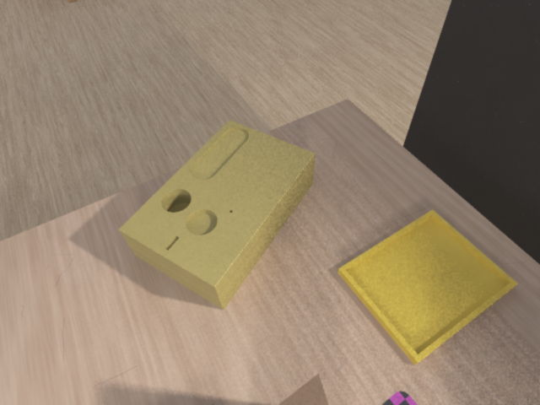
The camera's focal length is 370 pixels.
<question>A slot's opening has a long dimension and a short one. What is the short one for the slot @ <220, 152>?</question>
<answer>About 1.4 inches.</answer>
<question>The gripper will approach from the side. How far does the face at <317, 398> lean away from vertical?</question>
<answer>About 23 degrees.</answer>
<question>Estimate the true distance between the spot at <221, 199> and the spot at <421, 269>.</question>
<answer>About 9.6 inches.</answer>
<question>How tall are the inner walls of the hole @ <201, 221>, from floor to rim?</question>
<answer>About 0.3 inches.</answer>
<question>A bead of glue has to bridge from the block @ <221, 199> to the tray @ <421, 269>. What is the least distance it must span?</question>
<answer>About 3.5 inches.</answer>
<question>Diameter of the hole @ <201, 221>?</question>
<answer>About 1.4 inches.</answer>
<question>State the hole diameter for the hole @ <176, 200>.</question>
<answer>About 1.4 inches.</answer>
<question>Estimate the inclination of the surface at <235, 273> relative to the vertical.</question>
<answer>About 0 degrees.</answer>
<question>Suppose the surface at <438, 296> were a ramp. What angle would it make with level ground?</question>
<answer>About 0 degrees.</answer>
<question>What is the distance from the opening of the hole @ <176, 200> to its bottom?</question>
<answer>About 1.1 inches.</answer>
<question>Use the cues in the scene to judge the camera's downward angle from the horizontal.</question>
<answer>About 52 degrees.</answer>
